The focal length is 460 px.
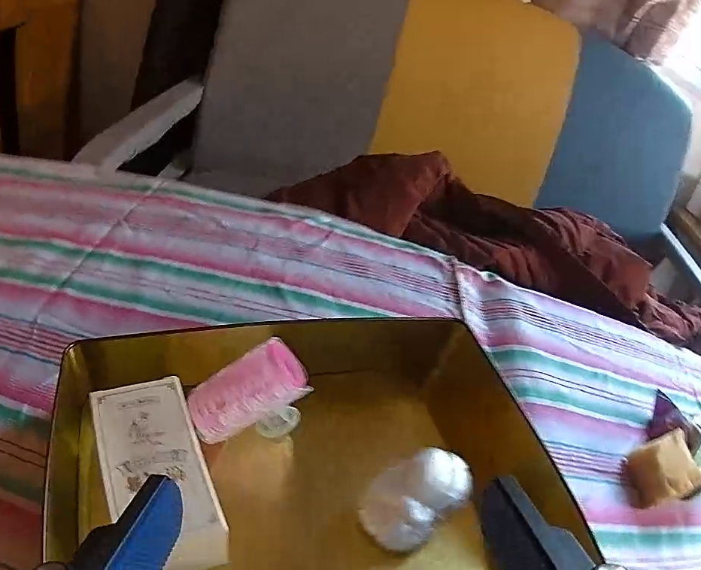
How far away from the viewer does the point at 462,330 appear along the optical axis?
12.93 inches

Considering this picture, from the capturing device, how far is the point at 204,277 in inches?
15.34

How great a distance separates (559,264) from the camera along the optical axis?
596 millimetres

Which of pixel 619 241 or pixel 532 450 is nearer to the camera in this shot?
pixel 532 450

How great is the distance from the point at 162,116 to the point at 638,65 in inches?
40.97

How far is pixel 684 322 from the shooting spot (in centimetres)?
64.6

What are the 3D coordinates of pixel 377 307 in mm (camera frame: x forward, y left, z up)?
(407, -24, -20)

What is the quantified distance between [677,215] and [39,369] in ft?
4.986

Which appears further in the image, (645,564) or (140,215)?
(140,215)

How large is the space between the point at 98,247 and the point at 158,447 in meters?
0.266

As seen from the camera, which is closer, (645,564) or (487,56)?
(645,564)

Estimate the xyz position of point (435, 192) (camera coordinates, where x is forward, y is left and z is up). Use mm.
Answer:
(632, -117, 131)

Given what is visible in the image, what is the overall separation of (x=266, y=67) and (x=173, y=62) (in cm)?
23.7

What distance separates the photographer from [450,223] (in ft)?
2.069

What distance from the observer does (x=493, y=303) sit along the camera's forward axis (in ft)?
1.554

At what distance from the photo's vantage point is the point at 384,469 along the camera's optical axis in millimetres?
280

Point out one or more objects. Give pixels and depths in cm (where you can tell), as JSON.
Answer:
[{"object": "tan sponge", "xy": [660, 466], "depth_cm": 30.4}, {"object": "maroon cloth", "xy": [490, 225], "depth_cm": 62.4}, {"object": "cream box", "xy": [156, 466]}, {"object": "gold tin tray", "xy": [254, 335]}, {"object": "plastic-wrapped white ball", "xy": [415, 499], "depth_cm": 23.2}]

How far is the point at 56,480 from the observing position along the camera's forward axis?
0.177 m
